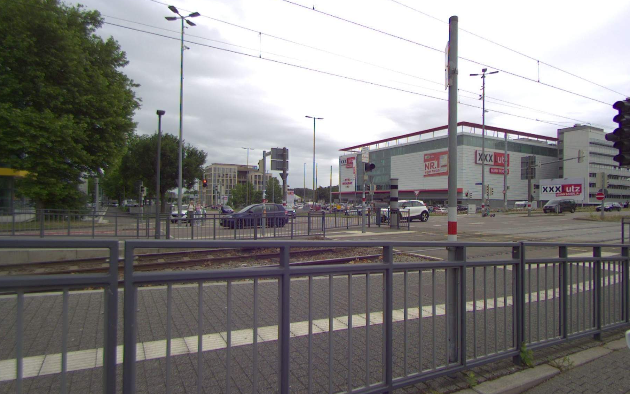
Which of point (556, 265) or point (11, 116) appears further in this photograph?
point (11, 116)

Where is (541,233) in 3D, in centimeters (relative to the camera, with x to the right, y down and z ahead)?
(934, 143, 1430)

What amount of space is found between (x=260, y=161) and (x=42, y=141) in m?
21.4

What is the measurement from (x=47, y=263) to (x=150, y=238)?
3864 mm

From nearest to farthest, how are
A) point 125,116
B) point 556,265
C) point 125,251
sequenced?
point 556,265 < point 125,251 < point 125,116

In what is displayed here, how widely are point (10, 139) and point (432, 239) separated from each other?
27.6 metres

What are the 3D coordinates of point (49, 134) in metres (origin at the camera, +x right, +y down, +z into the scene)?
(-17.49, -3.93, 22.35)

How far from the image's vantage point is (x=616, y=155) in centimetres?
738

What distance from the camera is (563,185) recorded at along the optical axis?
69.2m

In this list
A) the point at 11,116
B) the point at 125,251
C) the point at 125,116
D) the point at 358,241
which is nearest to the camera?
the point at 125,251

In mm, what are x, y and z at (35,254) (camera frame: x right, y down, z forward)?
(-7061, 1392, 8569)

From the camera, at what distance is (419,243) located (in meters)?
10.9

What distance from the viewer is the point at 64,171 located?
91.1ft

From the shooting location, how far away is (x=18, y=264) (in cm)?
775

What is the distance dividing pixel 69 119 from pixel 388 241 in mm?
23477

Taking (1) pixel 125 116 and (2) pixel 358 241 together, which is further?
(1) pixel 125 116

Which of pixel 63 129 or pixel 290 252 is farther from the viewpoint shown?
pixel 63 129

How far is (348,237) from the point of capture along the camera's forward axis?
12580mm

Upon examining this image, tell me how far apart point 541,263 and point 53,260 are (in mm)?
11133

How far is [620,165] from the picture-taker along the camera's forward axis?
24.4 feet

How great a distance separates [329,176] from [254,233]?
195ft

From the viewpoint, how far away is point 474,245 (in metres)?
10.5

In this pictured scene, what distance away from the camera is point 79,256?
838 centimetres
